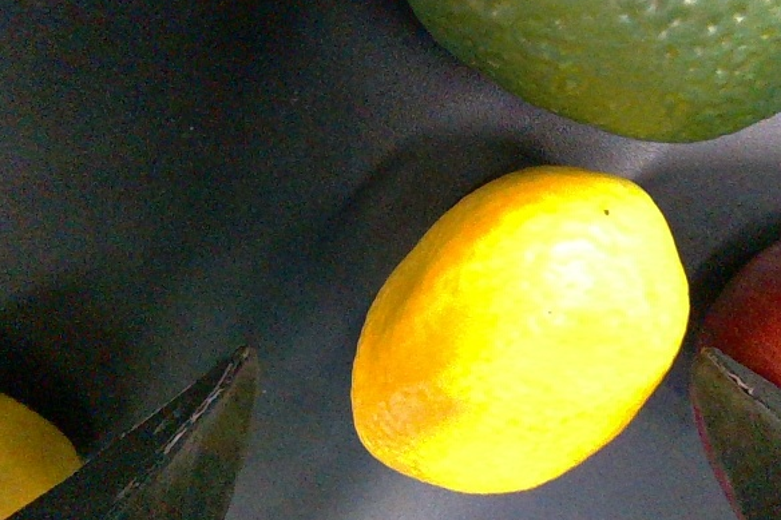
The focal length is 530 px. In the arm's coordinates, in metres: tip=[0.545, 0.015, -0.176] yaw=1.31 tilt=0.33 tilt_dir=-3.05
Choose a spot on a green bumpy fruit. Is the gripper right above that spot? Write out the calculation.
Green bumpy fruit: at (629, 15)
Spot straight below the gripper: (470, 367)
Error right in the picture ~ 0.019 m
Error up in the picture ~ 0.059 m
Picture right, in the arm's axes = (cos(yaw), sin(yaw)) = (cos(1.31), sin(1.31)) = (0.258, 0.966)
Picture up, in the arm's axes = (-sin(yaw), cos(yaw)) = (-0.966, 0.258)
Move = error right * picture right + error up * picture up = 0.019 * (0.258, 0.966) + 0.059 * (-0.966, 0.258) = (-0.052, 0.034) m
Target = tip + move = (0.545, 0.015) + (-0.052, 0.034) = (0.493, 0.049) m
Length of the move = sqrt((-0.052)**2 + 0.034**2) = 0.062 m
Lined up (within 0.02 m)? 0.062 >= 0.02, so no
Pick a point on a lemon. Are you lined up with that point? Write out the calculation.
Lemon: at (522, 329)
Spot straight below the gripper: (470, 367)
Error right in the picture ~ 0.009 m
Error up in the picture ~ 0.010 m
Picture right, in the arm's axes = (cos(yaw), sin(yaw)) = (cos(1.31), sin(1.31)) = (0.258, 0.966)
Picture up, in the arm's axes = (-sin(yaw), cos(yaw)) = (-0.966, 0.258)
Move = error right * picture right + error up * picture up = 0.009 * (0.258, 0.966) + 0.010 * (-0.966, 0.258) = (-0.007, 0.011) m
Target = tip + move = (0.545, 0.015) + (-0.007, 0.011) = (0.538, 0.026) m
Length of the move = sqrt((-0.007)**2 + 0.011**2) = 0.013 m
Lined up (within 0.02 m)? 0.013 < 0.02, so yes
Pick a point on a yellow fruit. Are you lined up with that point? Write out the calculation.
Yellow fruit: at (27, 456)
Spot straight below the gripper: (470, 367)
Error right in the picture ~ -0.114 m
Error up in the picture ~ -0.041 m
Picture right, in the arm's axes = (cos(yaw), sin(yaw)) = (cos(1.31), sin(1.31)) = (0.258, 0.966)
Picture up, in the arm's axes = (-sin(yaw), cos(yaw)) = (-0.966, 0.258)
Move = error right * picture right + error up * picture up = -0.114 * (0.258, 0.966) + (-0.041) * (-0.966, 0.258) = (0.010, -0.121) m
Target = tip + move = (0.545, 0.015) + (0.010, -0.121) = (0.555, -0.106) m
Length of the move = sqrt(0.010**2 + (-0.121)**2) = 0.121 m
Lined up (within 0.02 m)? 0.121 >= 0.02, so no
